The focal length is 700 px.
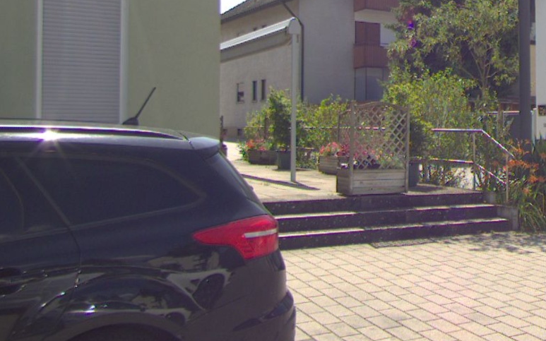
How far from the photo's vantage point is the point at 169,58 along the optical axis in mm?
7532

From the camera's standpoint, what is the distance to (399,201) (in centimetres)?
928

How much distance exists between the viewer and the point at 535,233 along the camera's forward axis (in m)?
8.58

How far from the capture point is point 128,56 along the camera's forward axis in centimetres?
740

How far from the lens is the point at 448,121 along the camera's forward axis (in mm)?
11295

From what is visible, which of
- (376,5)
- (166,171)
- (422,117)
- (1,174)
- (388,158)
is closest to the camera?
(1,174)

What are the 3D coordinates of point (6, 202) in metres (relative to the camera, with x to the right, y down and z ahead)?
(-1.07, 0.12, 3.24)

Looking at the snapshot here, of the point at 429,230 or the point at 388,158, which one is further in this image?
the point at 388,158

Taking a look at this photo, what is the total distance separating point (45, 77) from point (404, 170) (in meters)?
5.32

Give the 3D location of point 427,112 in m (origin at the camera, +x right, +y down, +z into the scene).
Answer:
(2.64, -0.94, 11.69)

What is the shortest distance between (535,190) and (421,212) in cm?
179

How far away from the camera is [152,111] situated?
296 inches

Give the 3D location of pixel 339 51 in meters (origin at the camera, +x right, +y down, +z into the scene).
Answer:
(3.33, -5.72, 34.98)

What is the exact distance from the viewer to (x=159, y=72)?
751 cm

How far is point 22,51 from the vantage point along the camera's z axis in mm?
7096

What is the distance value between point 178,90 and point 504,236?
168 inches

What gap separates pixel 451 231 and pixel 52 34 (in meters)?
5.01

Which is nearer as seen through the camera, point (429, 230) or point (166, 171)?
point (166, 171)

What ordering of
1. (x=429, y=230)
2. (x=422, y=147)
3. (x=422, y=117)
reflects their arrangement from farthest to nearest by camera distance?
(x=422, y=117) → (x=422, y=147) → (x=429, y=230)

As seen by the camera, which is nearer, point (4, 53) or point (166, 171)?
point (166, 171)

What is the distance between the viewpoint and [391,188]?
9326 millimetres

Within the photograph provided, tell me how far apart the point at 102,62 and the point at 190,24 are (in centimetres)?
93

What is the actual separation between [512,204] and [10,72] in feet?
20.4
